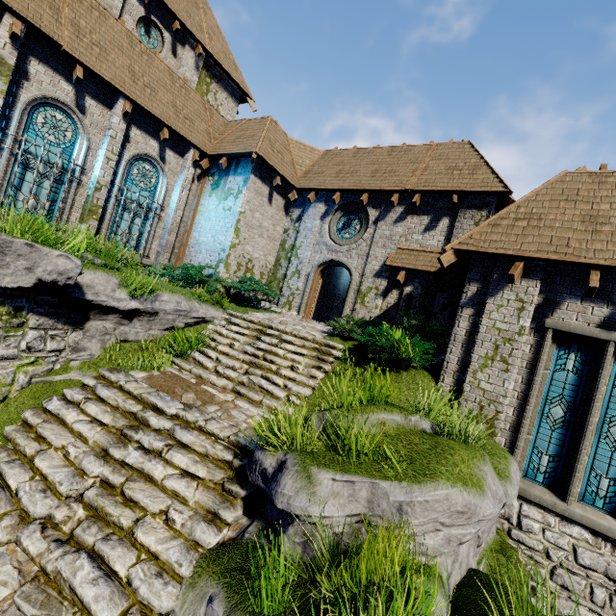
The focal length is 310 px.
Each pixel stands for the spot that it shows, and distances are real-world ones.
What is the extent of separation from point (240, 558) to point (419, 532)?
2276 millimetres

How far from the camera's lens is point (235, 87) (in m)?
18.2

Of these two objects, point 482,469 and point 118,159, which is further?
point 118,159

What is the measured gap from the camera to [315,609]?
2996mm

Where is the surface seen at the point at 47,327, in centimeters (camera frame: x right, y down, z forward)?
(-586, 44, 694)

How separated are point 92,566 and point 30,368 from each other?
4.69 meters

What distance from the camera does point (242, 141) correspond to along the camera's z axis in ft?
44.7

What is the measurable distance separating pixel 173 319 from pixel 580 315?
1033 cm

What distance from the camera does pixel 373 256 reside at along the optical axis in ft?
41.2

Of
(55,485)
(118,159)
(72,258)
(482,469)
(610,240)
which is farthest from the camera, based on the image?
(118,159)

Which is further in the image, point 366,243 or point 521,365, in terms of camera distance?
point 366,243

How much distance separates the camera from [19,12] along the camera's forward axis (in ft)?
27.5

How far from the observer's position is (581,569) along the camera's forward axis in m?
5.91

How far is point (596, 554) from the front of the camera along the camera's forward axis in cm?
593

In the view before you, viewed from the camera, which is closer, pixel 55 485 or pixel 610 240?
pixel 55 485

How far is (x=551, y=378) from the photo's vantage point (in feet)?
23.0

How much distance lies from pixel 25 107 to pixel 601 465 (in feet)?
57.2

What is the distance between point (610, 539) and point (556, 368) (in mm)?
3338

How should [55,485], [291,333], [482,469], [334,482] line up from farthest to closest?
[291,333] > [55,485] > [482,469] > [334,482]

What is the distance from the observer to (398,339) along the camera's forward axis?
324 inches

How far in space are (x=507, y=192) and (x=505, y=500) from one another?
9.45 metres

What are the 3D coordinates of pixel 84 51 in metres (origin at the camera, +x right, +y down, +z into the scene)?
(-7.14, -8.18, 9.82)

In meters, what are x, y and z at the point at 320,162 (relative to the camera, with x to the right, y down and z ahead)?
(0.62, -7.56, 15.96)
